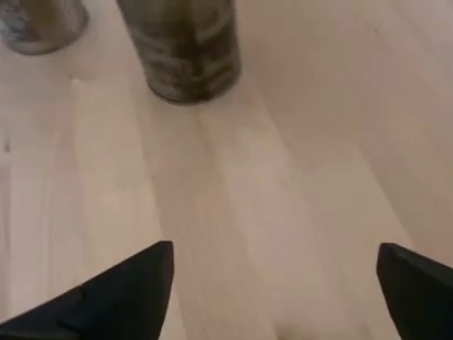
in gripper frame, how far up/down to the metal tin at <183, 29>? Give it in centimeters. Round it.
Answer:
The up/down move of the end effector in its own frame that lines it up with the metal tin at <183, 29> is 7 cm up.
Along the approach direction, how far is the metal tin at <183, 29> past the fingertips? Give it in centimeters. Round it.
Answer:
About 14 cm, forward only.
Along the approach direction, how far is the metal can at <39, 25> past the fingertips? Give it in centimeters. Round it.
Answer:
About 22 cm, forward only.
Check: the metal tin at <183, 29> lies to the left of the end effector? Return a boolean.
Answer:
true
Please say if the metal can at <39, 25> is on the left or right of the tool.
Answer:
Pretty sure it's left.
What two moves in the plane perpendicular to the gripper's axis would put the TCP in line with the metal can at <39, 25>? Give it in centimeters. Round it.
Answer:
Move the gripper 18 cm left and 8 cm up.
